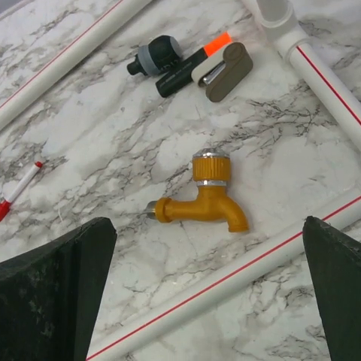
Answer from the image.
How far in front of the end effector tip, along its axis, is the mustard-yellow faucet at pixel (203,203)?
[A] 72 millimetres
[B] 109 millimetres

[B]

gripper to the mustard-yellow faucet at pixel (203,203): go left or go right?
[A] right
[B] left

[B]

